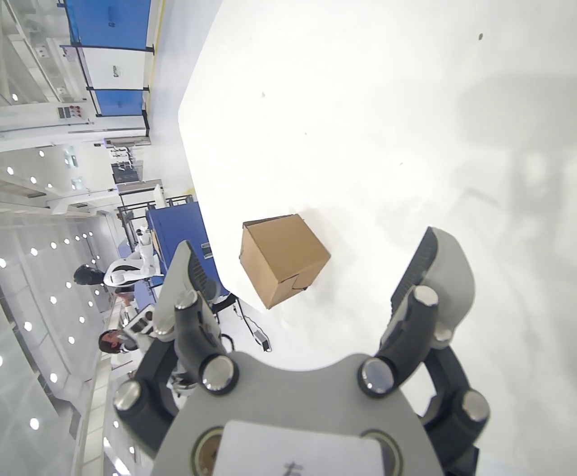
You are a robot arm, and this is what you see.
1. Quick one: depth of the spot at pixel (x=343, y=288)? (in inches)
10.8 in
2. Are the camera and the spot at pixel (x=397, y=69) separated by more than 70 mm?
yep
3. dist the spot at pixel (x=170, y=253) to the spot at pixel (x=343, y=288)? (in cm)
124.7 cm
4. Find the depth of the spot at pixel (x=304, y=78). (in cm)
23.9 cm
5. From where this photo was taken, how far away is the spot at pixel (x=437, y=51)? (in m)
0.142 m
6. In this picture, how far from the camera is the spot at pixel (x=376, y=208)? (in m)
0.210 m
